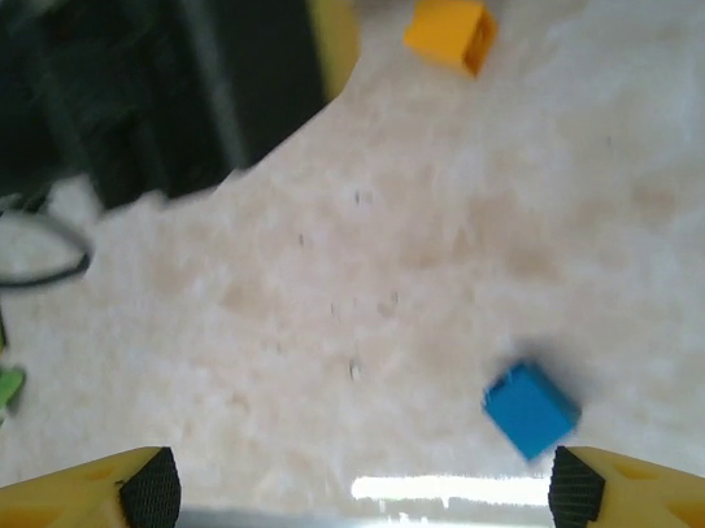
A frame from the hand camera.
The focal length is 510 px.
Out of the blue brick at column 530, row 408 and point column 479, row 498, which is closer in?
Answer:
The blue brick at column 530, row 408 is closer.
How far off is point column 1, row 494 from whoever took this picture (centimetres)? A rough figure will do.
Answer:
7 cm, roughly.
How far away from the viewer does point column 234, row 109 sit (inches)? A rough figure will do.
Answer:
The depth is 5 in.
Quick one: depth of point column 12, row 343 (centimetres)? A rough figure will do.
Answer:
It's about 55 cm away.
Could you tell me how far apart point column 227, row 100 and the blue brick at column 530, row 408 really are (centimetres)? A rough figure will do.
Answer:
About 21 cm apart.
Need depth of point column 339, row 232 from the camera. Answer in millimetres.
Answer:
Around 350 mm.
